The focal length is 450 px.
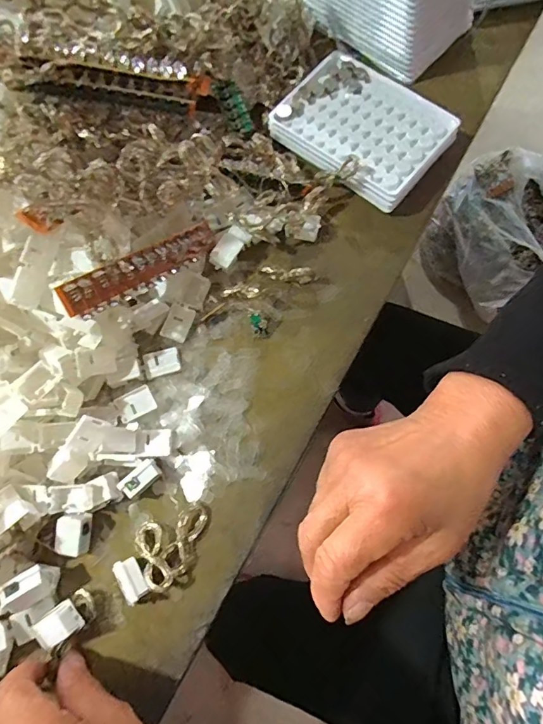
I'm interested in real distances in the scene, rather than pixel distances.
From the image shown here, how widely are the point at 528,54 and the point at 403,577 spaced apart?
5.321ft

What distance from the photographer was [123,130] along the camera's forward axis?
1.099 ft

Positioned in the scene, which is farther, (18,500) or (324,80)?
(324,80)

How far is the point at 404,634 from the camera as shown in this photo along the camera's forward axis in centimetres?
42.5

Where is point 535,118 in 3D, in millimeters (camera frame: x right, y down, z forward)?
(734, -678, 1255)

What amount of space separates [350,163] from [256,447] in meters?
0.23

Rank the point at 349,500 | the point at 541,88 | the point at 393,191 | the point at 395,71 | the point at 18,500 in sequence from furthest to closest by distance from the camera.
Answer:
the point at 541,88 → the point at 395,71 → the point at 393,191 → the point at 18,500 → the point at 349,500

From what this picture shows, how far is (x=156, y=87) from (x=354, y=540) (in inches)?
12.83

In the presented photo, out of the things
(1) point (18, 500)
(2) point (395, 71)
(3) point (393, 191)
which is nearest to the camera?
(1) point (18, 500)

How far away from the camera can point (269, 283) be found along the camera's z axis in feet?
1.19

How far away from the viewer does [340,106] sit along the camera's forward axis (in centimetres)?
38.2

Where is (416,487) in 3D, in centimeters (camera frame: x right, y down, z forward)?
(6.6, 5.7, 20.4)

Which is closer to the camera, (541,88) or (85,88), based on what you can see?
(85,88)

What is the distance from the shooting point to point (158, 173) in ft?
1.06

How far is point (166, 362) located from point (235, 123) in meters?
0.21

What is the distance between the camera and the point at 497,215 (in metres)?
1.02

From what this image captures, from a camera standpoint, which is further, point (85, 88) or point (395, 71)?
point (395, 71)

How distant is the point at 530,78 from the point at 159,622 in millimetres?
1639

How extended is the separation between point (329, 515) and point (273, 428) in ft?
0.36

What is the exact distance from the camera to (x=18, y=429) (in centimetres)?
29.6

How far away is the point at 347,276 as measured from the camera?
364mm

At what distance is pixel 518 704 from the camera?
0.22 m

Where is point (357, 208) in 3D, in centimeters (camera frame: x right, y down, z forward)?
(7.2, -12.8, 37.6)
